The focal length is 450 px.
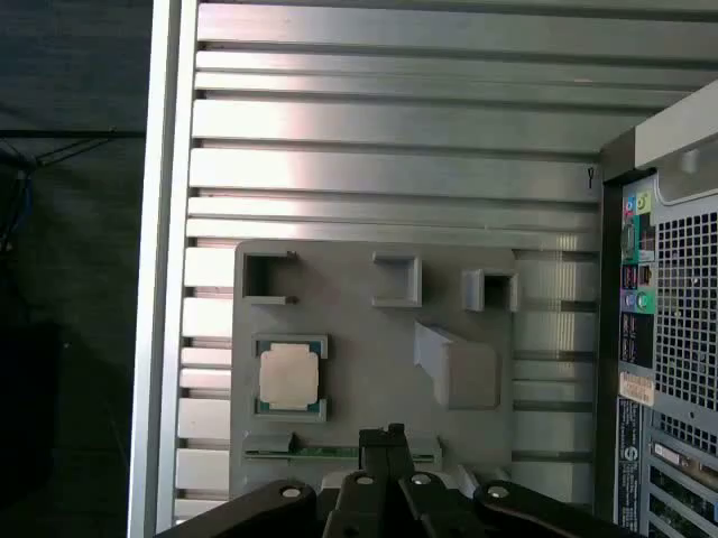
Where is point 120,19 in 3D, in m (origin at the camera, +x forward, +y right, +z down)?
(1.239, -0.665, -0.717)

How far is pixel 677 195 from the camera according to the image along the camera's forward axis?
0.279 m

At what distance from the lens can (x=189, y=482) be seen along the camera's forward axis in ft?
1.146

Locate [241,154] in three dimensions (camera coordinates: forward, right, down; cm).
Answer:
(35.6, -9.2, -9.6)

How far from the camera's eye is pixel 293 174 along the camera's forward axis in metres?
0.356

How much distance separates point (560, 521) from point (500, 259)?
273mm

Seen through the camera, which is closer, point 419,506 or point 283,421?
point 419,506

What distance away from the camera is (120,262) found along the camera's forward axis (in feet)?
3.995

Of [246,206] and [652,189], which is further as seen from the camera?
[246,206]

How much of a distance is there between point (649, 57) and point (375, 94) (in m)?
0.223

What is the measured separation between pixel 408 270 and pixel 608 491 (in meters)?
0.226

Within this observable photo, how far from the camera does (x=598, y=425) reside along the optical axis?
0.334 m

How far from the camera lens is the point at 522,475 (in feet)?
1.145

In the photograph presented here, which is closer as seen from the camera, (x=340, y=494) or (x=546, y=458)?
(x=340, y=494)

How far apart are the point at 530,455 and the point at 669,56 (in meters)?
0.339

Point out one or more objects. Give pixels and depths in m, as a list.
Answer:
- green memory stick [327,453]: 0.331 m

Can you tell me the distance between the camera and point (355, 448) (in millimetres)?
338

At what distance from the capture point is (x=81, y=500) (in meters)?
1.189
